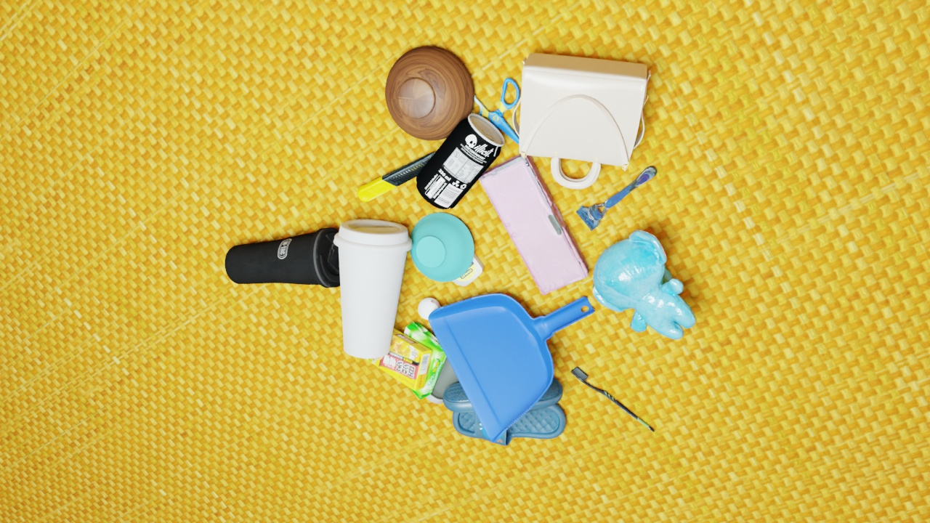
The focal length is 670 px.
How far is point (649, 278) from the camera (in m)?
1.002
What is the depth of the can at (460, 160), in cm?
105.9
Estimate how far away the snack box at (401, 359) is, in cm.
120.7
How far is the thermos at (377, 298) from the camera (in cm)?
114.4
